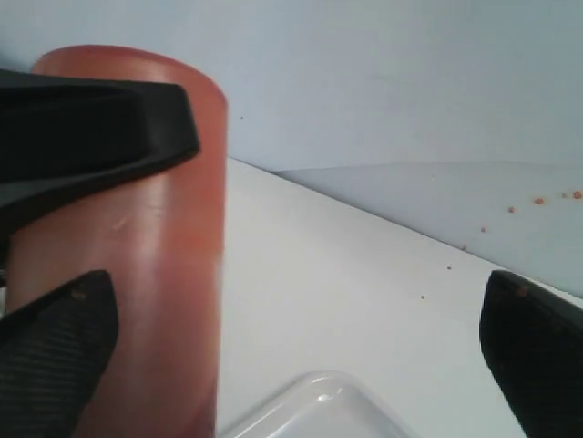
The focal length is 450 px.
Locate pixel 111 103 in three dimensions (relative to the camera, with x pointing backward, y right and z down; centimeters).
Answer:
(-12.2, -4.8, -2.6)

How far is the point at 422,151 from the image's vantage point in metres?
0.434

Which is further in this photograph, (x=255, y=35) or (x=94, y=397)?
(x=255, y=35)

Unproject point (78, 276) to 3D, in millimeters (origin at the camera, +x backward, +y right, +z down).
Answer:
(-111, -52, 19)

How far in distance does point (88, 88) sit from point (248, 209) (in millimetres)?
391

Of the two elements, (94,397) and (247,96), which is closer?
(94,397)

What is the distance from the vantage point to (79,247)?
0.405ft

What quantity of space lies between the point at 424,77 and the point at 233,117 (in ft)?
0.860

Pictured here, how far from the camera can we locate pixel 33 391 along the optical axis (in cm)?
8.7

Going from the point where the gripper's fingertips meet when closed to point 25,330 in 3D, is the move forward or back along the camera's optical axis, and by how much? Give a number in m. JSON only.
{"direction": "back", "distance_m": 0.035}

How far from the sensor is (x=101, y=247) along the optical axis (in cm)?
12.4

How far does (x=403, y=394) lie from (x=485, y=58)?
0.859 feet

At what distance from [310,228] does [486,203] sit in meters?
0.175

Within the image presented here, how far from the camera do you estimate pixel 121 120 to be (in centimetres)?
12.3

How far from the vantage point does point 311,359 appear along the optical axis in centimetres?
34.2

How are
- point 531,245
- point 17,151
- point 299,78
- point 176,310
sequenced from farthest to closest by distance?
point 299,78, point 531,245, point 176,310, point 17,151

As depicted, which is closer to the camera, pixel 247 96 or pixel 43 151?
pixel 43 151

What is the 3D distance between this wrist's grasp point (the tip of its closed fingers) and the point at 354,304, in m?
0.282

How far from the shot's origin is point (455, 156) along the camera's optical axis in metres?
0.415

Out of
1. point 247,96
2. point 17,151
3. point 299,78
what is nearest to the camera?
point 17,151

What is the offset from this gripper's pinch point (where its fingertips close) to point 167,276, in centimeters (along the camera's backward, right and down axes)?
(-1.0, -3.8, -1.2)

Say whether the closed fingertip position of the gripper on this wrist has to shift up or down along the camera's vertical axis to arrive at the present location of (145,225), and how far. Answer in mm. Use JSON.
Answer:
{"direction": "up", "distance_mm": 26}

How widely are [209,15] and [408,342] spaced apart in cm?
40.4

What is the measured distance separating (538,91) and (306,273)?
0.795ft

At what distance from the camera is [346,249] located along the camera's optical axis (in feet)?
1.489

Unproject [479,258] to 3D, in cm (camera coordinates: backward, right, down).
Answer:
(-44.8, 18.7, 5.7)

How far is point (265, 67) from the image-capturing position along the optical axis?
19.78 inches
